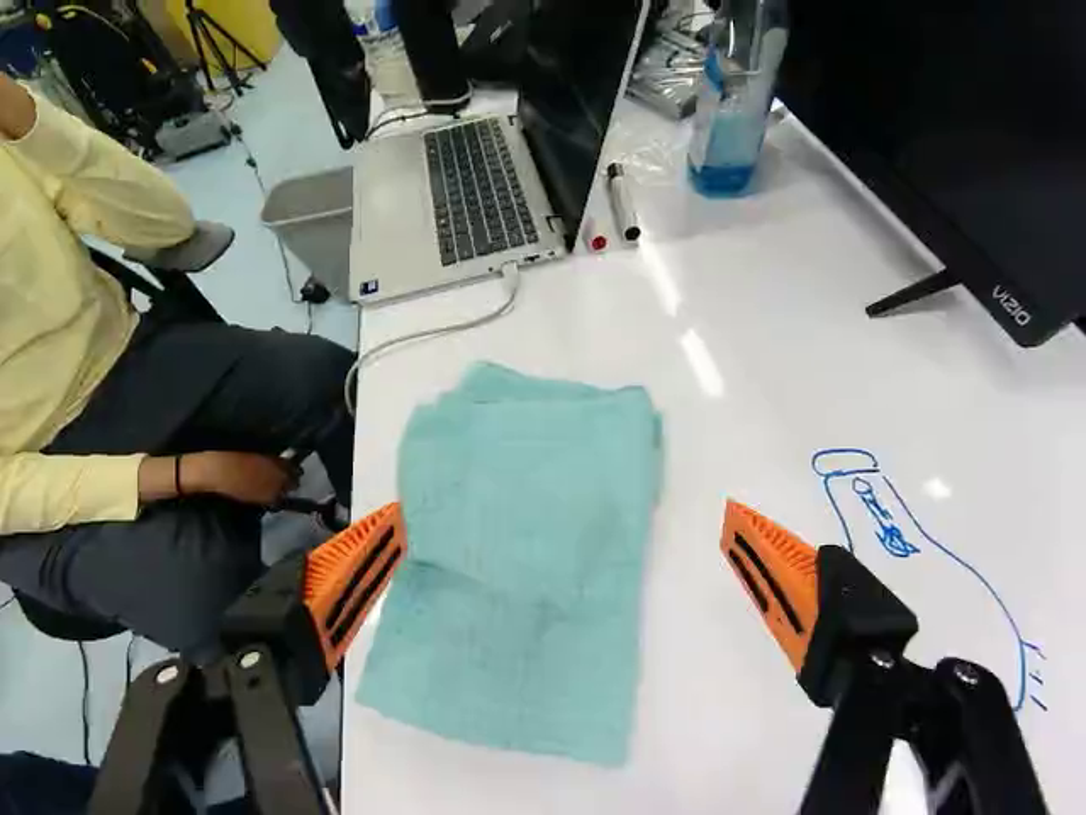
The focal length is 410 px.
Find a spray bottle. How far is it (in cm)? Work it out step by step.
Pixel: (730, 102)
Endpoints: (702, 89), (770, 103)
Span in pixels = √((770 − 702)² + (103 − 89)²) = 69 px
True span ≈ 6.4 cm
Distance = focal length × true span / span in pixels = 410 × 6.4 / 69 = 38.0 cm
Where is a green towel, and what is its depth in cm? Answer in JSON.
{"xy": [518, 569], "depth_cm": 25.1}
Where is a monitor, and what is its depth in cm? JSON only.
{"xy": [968, 138], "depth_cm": 26.5}
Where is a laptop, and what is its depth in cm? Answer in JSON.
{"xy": [467, 194], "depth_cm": 46.6}
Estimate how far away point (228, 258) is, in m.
1.810
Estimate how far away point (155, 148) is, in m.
2.373
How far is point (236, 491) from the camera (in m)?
0.586
